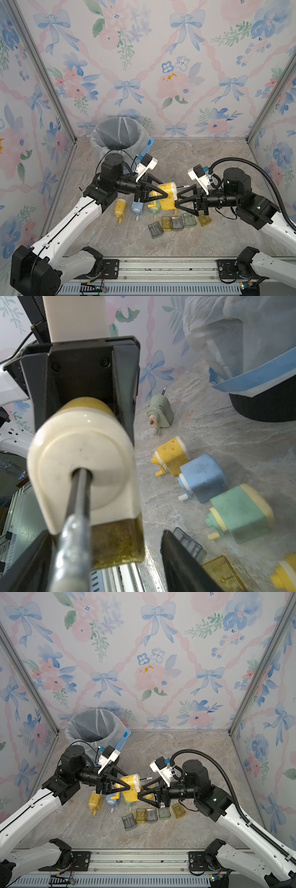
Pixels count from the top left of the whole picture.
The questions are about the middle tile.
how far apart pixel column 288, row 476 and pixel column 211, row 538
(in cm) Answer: 17.2 centimeters
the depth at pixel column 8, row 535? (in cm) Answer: 57.6 centimeters
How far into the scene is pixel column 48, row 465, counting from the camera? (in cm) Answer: 5.6 centimeters
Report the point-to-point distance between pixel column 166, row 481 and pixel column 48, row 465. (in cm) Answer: 41.9 centimeters
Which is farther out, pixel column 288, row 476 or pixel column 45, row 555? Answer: Pixel column 288, row 476
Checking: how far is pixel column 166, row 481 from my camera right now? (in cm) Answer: 45.9 centimeters
